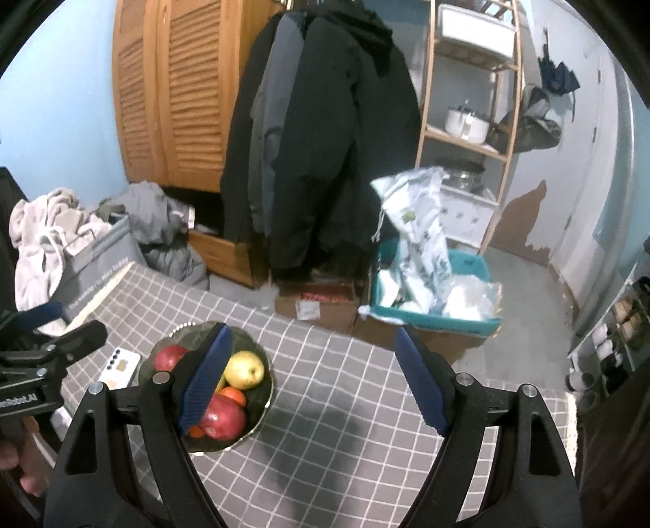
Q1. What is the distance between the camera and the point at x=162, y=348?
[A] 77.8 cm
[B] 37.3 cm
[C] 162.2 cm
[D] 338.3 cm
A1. B

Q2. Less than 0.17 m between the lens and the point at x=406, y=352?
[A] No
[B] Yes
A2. B

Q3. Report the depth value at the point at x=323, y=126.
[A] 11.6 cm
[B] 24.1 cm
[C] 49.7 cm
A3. C

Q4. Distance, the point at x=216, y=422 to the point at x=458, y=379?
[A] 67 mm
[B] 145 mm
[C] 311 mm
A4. C

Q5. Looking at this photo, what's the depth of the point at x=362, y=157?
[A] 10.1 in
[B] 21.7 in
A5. B

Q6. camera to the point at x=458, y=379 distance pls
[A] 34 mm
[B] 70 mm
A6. B

